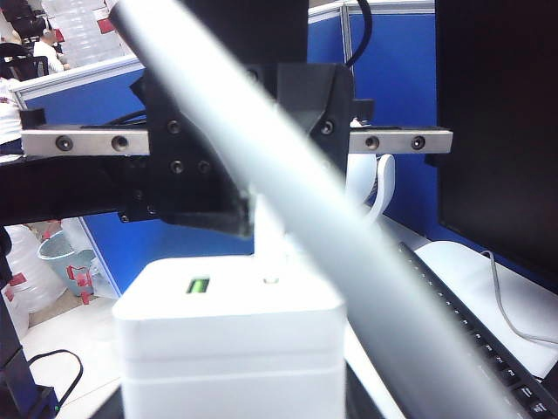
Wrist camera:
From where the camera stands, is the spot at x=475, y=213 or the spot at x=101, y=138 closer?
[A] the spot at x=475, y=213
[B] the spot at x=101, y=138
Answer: B
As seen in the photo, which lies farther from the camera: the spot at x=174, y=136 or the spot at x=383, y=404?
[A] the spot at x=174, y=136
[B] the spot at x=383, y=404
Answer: B
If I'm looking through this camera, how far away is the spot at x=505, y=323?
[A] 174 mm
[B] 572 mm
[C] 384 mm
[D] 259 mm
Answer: B
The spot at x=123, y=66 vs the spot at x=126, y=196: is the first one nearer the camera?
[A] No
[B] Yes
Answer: A
